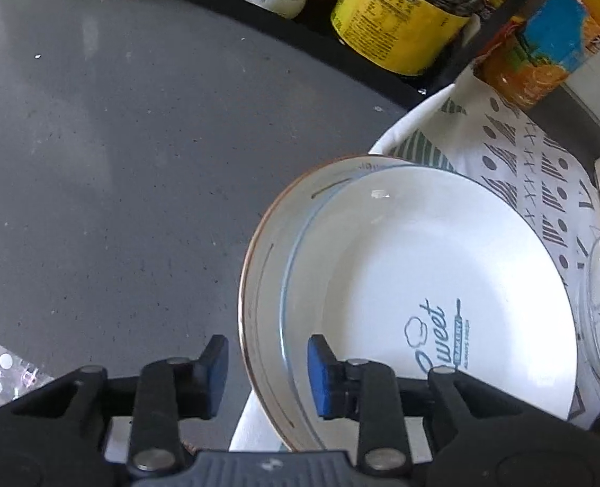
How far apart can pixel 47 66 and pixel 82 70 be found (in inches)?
1.15

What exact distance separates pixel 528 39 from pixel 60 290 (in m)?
0.471

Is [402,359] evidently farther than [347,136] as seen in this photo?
No

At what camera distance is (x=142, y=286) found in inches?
7.81

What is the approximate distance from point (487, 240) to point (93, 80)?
284 mm

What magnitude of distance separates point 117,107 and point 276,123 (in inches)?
4.33

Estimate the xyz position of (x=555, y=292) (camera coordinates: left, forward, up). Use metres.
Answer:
(-0.165, 0.213, -0.030)

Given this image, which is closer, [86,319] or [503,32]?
[86,319]

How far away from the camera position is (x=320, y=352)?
0.118 metres

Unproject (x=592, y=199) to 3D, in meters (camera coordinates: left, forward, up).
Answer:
(-0.372, 0.396, 0.056)

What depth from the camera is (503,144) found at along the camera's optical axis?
355 millimetres

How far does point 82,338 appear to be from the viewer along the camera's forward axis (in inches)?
6.99

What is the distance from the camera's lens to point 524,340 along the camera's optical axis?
0.215 m

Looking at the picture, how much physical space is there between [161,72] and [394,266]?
20.4cm

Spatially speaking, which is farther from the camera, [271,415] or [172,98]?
[172,98]

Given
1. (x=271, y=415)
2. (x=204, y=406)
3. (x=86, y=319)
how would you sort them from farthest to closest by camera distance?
1. (x=86, y=319)
2. (x=271, y=415)
3. (x=204, y=406)

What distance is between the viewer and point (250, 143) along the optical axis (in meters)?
0.253

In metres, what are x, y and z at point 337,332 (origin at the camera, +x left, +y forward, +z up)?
(-0.019, 0.192, -0.044)

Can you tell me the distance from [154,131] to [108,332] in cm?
12.8

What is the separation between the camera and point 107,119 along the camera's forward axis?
0.732 ft

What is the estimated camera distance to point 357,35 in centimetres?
27.7

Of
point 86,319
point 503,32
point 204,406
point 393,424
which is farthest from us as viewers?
point 503,32

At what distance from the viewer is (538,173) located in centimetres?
37.0
